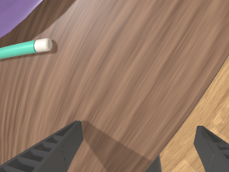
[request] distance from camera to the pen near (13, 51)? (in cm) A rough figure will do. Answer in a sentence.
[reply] I'd say 11cm.
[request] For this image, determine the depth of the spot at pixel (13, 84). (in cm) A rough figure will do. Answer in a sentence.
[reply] The camera is 13cm from the spot at pixel (13, 84).
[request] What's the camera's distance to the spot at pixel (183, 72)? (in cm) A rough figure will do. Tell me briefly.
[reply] About 10cm from the camera.
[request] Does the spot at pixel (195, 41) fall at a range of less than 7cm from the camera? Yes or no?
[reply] no
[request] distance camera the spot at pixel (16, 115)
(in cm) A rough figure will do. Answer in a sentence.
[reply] I'd estimate 14cm.
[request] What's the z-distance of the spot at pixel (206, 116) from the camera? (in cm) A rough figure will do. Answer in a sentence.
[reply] I'd say 96cm.
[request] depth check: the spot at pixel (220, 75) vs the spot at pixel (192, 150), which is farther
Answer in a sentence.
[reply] The spot at pixel (192, 150) sits farther back.
